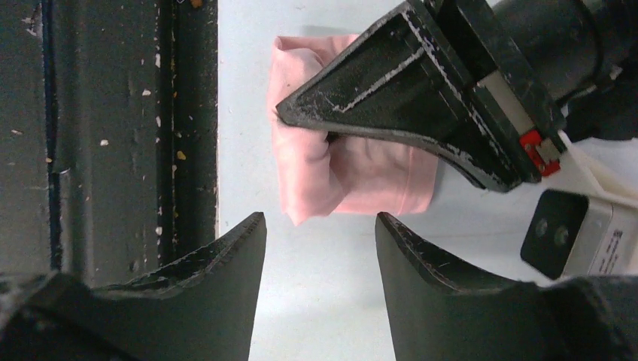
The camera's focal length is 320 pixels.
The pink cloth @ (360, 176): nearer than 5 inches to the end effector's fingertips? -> yes
